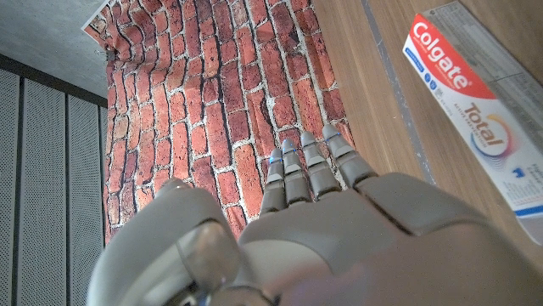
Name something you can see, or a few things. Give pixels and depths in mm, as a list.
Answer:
- Colgate toothpaste box (475,110): 123 mm

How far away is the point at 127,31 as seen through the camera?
2.687 feet

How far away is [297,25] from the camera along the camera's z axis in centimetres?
60.2

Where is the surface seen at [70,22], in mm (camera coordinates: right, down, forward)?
(-954, -604, 918)

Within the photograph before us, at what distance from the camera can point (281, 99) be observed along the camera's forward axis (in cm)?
55.0

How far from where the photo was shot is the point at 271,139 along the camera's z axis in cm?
53.1

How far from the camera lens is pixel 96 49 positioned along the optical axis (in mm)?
1073

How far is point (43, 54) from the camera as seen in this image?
1.054 meters

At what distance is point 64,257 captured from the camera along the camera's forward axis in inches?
41.36

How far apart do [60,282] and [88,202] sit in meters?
0.403

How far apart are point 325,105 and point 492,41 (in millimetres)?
413

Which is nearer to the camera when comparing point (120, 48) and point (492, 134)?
point (492, 134)

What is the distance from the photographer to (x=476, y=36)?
130mm

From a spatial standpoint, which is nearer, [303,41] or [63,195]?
[303,41]

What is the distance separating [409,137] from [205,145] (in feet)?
1.600

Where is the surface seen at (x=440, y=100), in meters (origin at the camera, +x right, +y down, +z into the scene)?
(0.137, -0.042, 0.149)

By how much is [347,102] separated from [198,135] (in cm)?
43.1

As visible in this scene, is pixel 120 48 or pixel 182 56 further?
pixel 120 48
